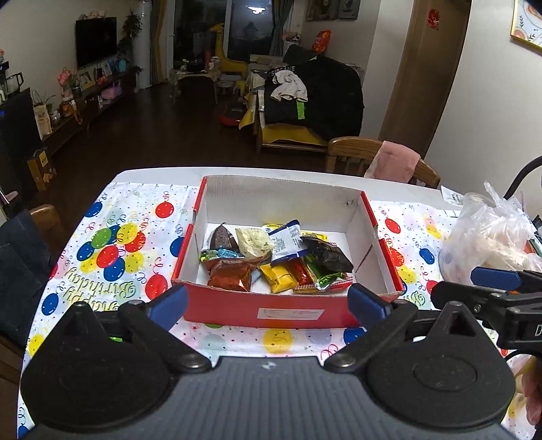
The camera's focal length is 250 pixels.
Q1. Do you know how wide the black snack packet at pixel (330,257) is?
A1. 0.034 m

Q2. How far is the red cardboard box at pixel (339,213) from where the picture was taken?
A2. 0.464 m

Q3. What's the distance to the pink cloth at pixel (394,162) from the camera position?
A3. 0.821 m

